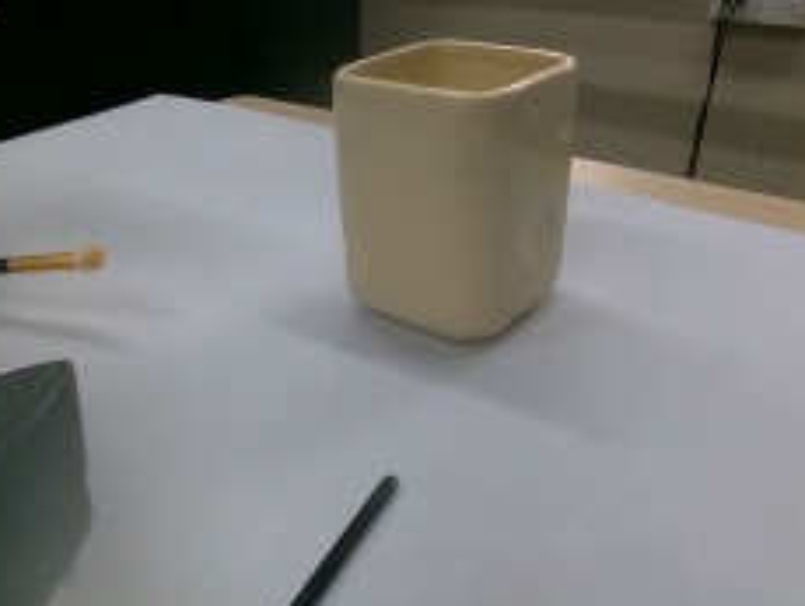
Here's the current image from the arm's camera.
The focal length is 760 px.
**Question:** How wide does the hand have to open to take the cup?
A) 15.9 centimeters
B) 5.7 centimeters
C) 26.5 centimeters
D) 9.5 centimeters
**Answer:** D)

**Question:** What is the maximum extent of the cup?
A) 8.0 centimeters
B) 23.7 centimeters
C) 13.8 centimeters
D) 4.6 centimeters
**Answer:** C)

